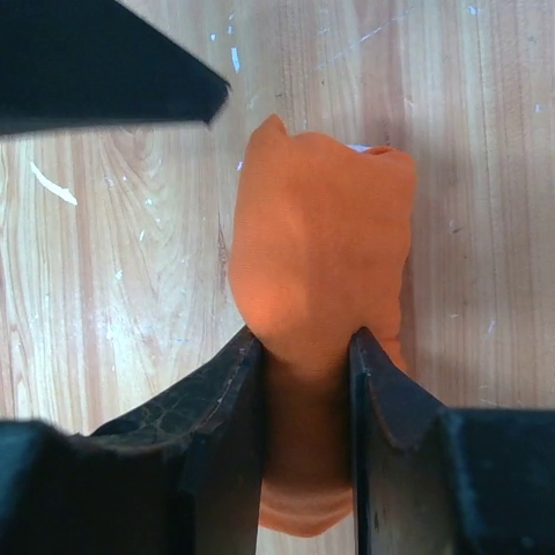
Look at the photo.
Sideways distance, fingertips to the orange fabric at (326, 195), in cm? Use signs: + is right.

0.5

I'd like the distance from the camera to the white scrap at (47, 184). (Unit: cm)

22.3

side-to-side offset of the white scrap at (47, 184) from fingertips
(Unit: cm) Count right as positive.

-12.2

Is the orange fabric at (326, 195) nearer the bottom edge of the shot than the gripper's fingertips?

no

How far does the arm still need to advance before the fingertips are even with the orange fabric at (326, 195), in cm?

0.8

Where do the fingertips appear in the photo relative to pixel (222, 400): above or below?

above

